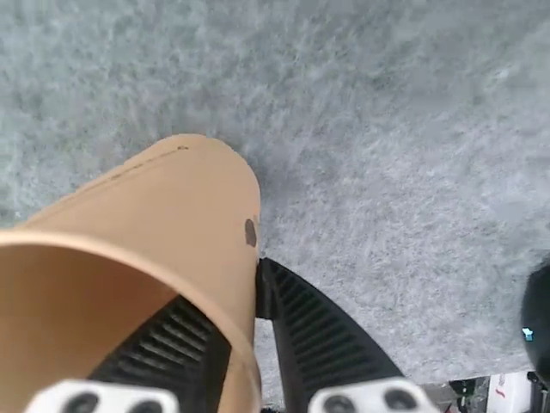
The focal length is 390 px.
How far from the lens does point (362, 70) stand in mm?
156

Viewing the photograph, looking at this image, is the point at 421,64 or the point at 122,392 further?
the point at 421,64

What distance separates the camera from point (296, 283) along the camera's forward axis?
0.118m

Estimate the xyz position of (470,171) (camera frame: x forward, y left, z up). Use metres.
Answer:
(0.174, -0.089, 0.014)

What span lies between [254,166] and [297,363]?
0.099 meters

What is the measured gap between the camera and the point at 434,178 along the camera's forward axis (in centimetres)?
17.5

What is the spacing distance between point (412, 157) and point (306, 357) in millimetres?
112

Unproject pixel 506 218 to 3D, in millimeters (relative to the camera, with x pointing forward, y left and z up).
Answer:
(184, -111, -7)

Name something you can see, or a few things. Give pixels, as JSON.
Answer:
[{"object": "paper cup", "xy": [155, 224]}]

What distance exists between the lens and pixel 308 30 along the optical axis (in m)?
0.151

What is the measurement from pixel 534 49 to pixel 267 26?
4.17 inches

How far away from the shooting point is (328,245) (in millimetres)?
188

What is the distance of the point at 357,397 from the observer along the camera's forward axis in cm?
7.4

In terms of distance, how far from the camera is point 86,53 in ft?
0.498

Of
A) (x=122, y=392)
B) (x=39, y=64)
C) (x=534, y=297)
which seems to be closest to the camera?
(x=122, y=392)

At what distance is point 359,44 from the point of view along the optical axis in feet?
0.501

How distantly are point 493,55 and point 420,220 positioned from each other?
0.245 ft
